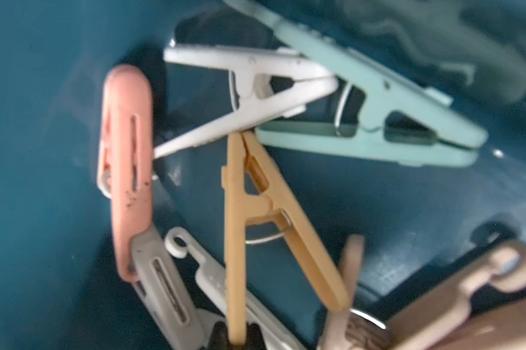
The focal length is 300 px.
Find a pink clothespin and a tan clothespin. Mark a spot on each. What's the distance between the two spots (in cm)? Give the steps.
Pink clothespin: at (125, 159), depth: about 10.8 cm
Tan clothespin: at (376, 349), depth: about 9.8 cm
Gap across the image: about 10.3 cm
Depth gap = 10.8 - 9.8 = 1.0 cm
Straight-line distance = sqrt(gap across the image^2 + depth gap^2) = sqrt(10.3^2 + 1.0^2) = 10.3 cm
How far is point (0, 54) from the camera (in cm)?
7.5
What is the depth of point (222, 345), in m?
0.076
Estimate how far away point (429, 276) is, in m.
0.093
